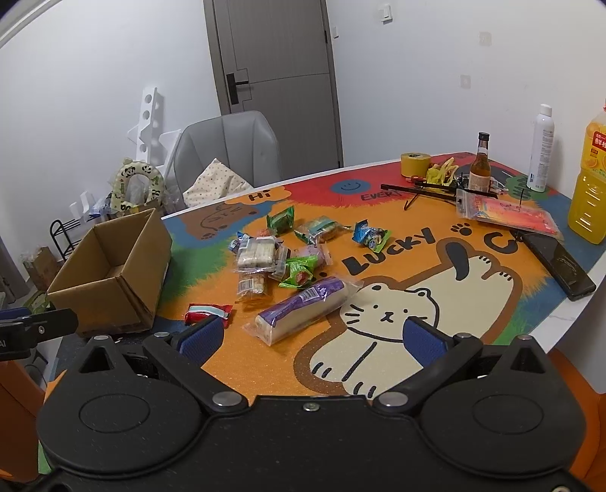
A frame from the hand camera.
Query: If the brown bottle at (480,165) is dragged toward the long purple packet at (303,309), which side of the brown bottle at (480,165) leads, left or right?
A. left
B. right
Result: A
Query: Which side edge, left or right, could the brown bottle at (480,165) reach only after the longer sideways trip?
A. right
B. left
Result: B
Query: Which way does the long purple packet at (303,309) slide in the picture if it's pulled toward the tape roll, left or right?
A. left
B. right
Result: B
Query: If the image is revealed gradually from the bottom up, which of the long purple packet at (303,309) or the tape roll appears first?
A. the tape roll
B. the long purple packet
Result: B
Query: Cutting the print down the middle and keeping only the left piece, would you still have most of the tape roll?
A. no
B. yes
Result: A
